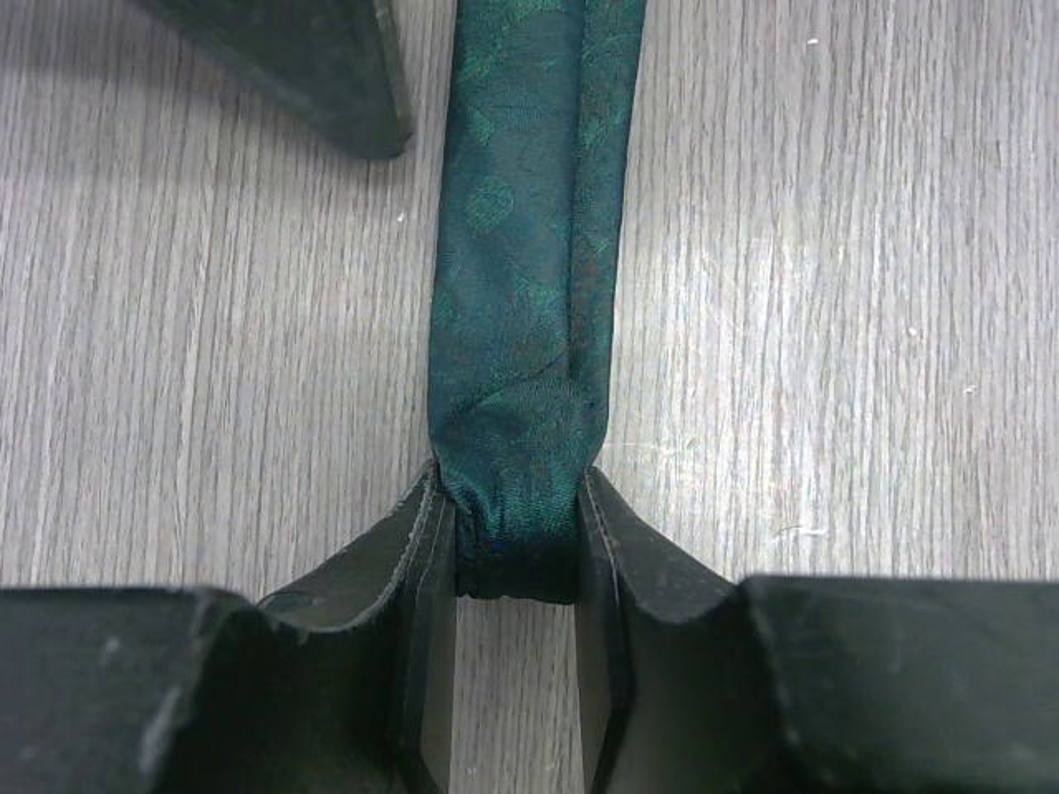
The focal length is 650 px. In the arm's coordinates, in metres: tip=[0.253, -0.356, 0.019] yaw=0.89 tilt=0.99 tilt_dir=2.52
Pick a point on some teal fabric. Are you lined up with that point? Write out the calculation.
Teal fabric: at (541, 66)
Where the gripper would land if lowered straight down: (516, 480)
Error right in the image: about 0.006 m
Error up in the image: about 0.097 m
Image right, in the arm's axes = (cos(yaw), sin(yaw)) = (cos(0.89), sin(0.89)) = (0.629, 0.777)
Image up, in the arm's axes = (-sin(yaw), cos(yaw)) = (-0.777, 0.629)
Move = error right * image right + error up * image up = 0.006 * (0.629, 0.777) + 0.097 * (-0.777, 0.629) = (-0.072, 0.066) m
Goal = tip + move = (0.253, -0.356) + (-0.072, 0.066) = (0.181, -0.290) m
Distance to move = sqrt((-0.072)^2 + 0.066^2) = 0.098 m
Lined up (within 0.02 m)? 0.098 >= 0.02, so no
